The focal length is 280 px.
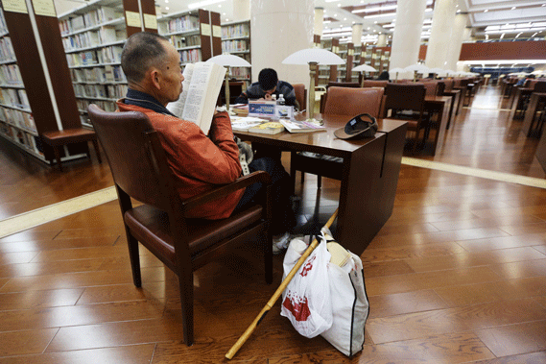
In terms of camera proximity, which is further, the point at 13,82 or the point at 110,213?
the point at 13,82

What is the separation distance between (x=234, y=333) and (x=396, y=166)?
56.0 inches

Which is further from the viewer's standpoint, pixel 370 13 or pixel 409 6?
pixel 370 13

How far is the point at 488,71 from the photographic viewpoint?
23.6 m

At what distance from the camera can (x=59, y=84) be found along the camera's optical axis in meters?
3.21

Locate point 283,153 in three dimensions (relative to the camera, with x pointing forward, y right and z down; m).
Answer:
(3.70, 0.14, -0.38)

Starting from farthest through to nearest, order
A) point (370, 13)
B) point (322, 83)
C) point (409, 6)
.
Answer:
point (370, 13), point (322, 83), point (409, 6)

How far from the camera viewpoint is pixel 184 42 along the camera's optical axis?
5.07 meters

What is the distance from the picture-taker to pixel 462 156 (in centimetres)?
360

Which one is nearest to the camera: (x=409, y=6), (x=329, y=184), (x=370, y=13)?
(x=329, y=184)

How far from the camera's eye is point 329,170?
1.94m

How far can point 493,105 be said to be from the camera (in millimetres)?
8993

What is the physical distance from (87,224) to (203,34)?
3.72 m

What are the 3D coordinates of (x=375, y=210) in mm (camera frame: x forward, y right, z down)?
(1732, 629, 176)

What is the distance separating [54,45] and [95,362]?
3.45 metres

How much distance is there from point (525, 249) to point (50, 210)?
11.0 ft

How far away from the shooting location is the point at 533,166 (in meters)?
3.19

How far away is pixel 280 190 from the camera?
1574 millimetres

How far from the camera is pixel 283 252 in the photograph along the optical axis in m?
1.69

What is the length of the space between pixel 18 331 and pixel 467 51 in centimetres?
2736

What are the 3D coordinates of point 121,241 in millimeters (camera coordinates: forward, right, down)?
(1820, -978, 383)

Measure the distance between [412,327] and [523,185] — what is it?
237 centimetres

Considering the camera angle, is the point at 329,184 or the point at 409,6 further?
the point at 409,6
